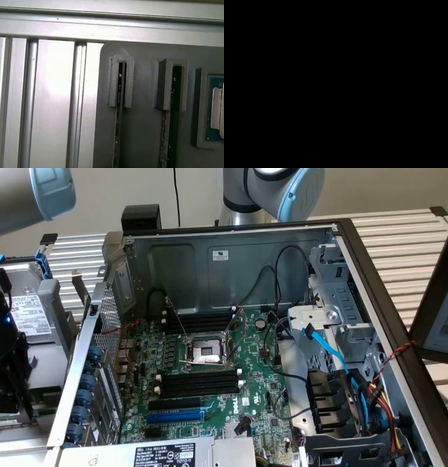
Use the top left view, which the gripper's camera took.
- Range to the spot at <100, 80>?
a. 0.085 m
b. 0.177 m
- b
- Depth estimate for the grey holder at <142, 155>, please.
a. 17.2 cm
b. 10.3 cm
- a
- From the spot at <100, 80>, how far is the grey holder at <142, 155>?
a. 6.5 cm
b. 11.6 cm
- a
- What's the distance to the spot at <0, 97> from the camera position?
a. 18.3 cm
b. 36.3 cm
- a
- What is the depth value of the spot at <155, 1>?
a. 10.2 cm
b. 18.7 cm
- b
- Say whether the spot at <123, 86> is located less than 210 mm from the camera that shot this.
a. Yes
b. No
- a
